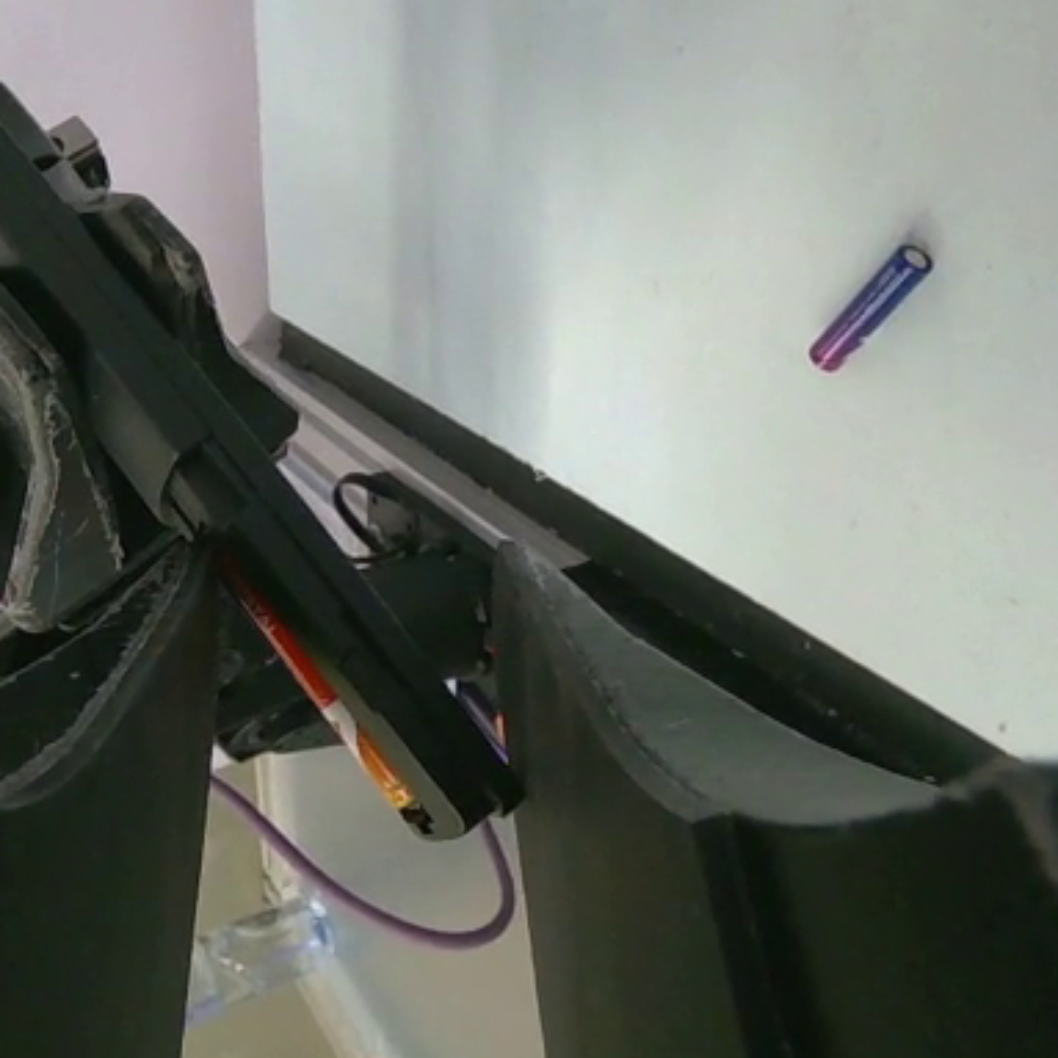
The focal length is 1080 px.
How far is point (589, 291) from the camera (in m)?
0.42
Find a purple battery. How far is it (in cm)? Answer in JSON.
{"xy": [871, 308], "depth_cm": 29.5}
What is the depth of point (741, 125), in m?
0.33
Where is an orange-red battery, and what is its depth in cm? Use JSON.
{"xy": [302, 653], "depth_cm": 13.6}
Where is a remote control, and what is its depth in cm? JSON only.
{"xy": [1, 191], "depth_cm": 13.2}
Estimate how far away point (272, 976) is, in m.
0.83
